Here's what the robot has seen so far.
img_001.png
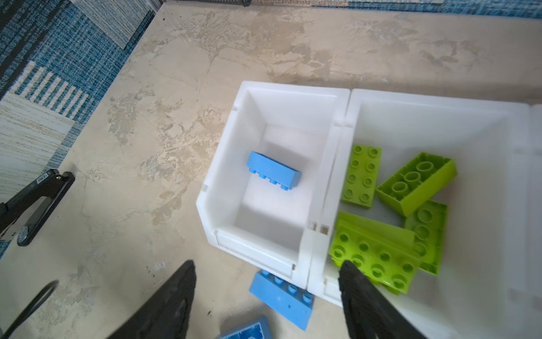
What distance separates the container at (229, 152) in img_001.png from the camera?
around 0.209 m
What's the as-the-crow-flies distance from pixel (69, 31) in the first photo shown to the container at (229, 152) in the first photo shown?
around 0.510 m
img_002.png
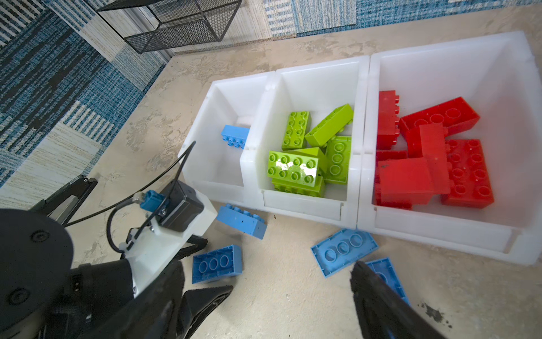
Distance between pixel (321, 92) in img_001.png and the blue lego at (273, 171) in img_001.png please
around 0.093 m
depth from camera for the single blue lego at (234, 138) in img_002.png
around 0.317 m
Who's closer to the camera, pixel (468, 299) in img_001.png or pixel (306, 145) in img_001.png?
pixel (468, 299) in img_001.png
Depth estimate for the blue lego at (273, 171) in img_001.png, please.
around 0.223 m
